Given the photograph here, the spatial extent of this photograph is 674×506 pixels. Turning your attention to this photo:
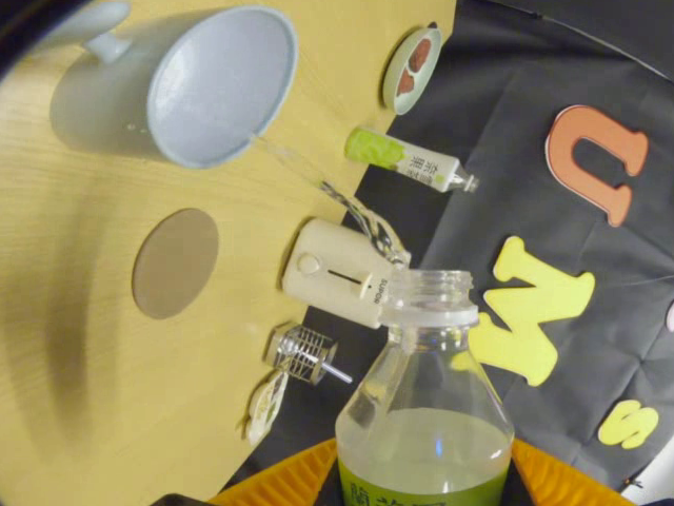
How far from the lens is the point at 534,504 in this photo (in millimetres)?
60

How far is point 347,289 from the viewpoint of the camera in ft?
1.617

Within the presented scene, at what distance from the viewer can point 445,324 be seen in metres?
0.099

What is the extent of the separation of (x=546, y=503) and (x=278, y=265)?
0.509m

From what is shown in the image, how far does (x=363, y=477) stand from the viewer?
0.085 m

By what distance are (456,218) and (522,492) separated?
0.711 meters

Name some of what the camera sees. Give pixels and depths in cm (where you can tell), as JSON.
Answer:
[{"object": "light grey cup", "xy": [209, 86]}, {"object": "wooden table", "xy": [40, 361]}, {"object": "round brown coaster", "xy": [174, 263], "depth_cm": 31.7}, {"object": "small round dish", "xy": [411, 69], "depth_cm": 52.9}, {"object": "clear plastic bottle", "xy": [424, 445]}]

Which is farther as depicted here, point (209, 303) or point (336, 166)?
point (336, 166)

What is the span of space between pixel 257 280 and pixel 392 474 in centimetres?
44.5

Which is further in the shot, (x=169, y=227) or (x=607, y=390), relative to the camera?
(x=607, y=390)

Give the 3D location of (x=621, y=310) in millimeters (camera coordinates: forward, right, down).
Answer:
(651, 741, 149)

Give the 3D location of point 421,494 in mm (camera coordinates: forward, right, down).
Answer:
(74, 20, 82)

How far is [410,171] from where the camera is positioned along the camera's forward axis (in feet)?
1.680

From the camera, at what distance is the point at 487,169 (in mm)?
698

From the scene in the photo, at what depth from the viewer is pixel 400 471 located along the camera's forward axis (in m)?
0.080

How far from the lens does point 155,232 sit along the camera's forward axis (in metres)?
0.270

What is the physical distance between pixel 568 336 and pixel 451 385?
2.728 feet

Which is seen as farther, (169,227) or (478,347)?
(478,347)
